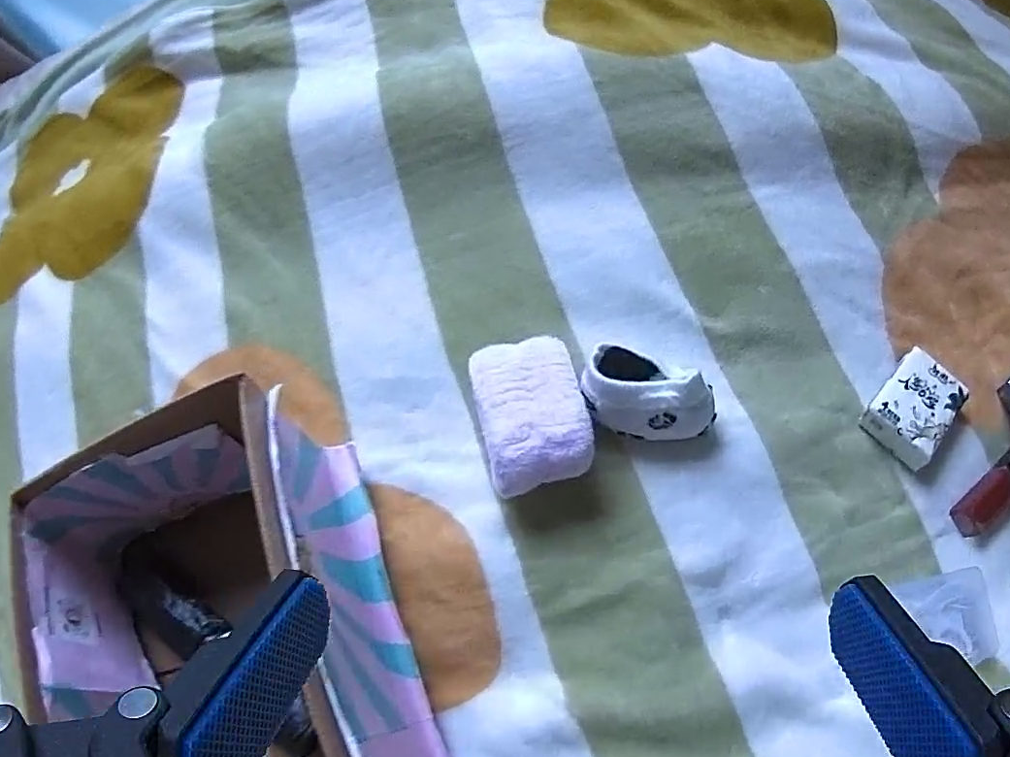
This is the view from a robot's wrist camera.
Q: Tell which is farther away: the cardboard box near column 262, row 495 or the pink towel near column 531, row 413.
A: The farther one is the pink towel.
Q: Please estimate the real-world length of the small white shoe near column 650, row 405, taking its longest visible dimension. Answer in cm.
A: 7.0 cm, roughly.
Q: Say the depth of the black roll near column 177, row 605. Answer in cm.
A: Approximately 24.6 cm.
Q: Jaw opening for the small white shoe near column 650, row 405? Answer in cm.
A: 3.8 cm, roughly.
